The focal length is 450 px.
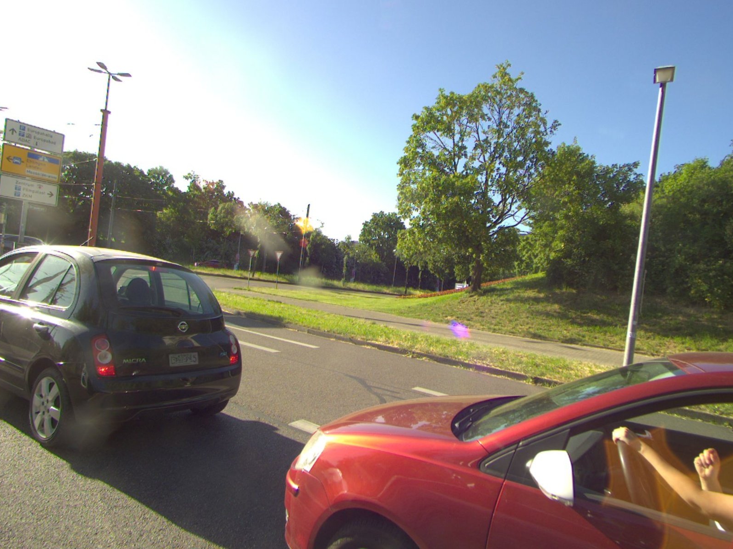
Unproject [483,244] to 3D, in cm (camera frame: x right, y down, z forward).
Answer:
(513, -127, 1999)

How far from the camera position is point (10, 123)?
764 inches

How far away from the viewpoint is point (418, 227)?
20887 millimetres

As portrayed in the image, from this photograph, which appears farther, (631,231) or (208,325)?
(631,231)

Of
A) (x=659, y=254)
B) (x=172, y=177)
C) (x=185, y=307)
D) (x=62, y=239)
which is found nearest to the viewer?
(x=185, y=307)

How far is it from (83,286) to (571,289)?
2119 centimetres

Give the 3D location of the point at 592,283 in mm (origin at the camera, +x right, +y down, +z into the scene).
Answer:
(9982, 413, 20103)

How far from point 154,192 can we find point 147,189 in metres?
1.25

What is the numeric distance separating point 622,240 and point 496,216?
5489 mm

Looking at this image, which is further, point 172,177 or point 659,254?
point 172,177

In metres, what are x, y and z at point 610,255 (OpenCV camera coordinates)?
(10.79, -0.82, 20.14)

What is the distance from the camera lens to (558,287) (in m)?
22.0

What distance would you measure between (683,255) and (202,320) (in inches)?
785

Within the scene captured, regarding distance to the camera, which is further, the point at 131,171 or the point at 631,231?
the point at 131,171

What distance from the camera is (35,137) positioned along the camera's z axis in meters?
20.1

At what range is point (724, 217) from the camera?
64.3 ft

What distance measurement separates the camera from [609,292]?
65.5ft

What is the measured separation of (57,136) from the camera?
20735 millimetres

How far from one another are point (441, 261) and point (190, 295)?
38340 millimetres

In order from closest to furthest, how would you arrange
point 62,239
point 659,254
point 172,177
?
point 659,254 → point 62,239 → point 172,177

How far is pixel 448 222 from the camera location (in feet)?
69.2

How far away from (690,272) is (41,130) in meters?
27.9

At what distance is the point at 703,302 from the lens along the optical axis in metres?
17.4
